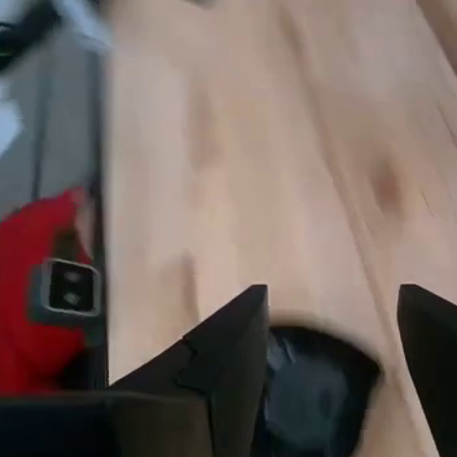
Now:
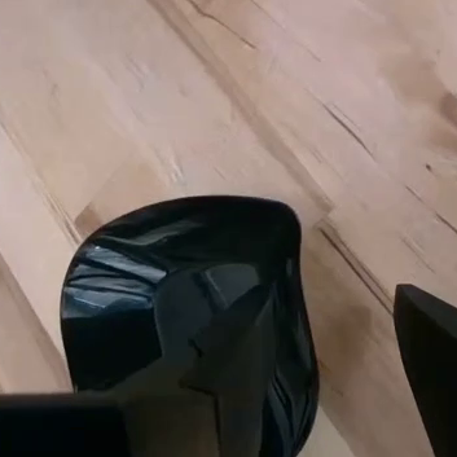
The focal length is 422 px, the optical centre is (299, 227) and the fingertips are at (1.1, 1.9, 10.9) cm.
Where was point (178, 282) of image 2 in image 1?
[292, 371]
